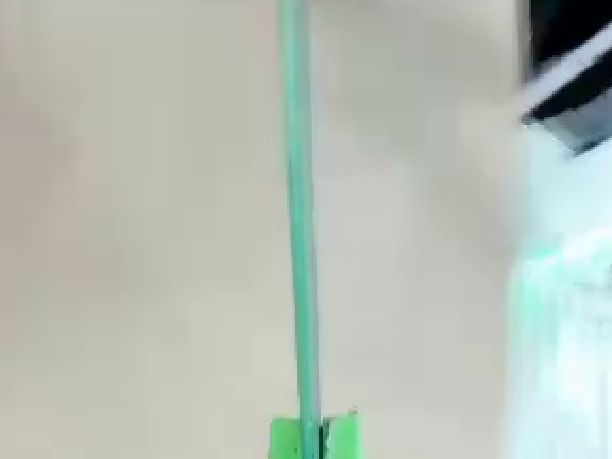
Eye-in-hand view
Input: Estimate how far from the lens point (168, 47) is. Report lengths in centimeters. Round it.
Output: 48 cm.
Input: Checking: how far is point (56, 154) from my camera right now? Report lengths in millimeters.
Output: 400 mm.
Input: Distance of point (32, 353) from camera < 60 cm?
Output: Yes.
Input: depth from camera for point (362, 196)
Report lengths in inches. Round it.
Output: 20 in.
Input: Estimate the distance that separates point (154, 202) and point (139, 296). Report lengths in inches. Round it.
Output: 2 in.
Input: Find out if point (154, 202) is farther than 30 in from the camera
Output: No.
